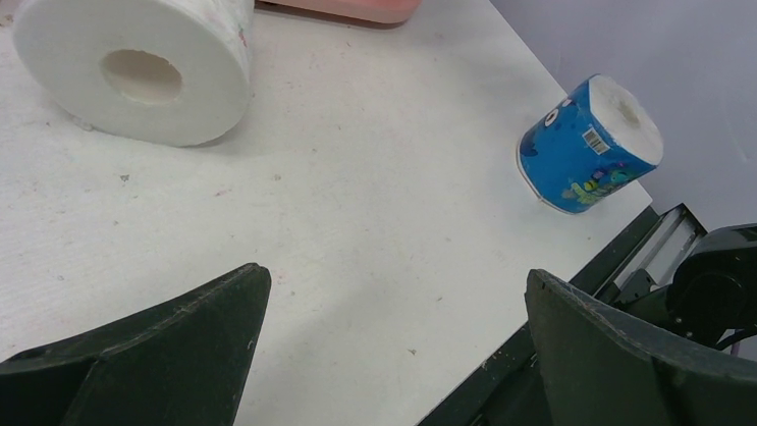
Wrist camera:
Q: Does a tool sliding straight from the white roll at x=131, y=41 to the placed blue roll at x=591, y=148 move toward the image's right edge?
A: yes
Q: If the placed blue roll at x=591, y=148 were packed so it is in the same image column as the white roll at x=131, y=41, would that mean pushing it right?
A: no
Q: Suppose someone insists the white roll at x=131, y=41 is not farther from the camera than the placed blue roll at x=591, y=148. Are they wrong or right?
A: right
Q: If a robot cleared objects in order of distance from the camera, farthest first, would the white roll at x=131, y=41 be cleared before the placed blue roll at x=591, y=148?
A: no
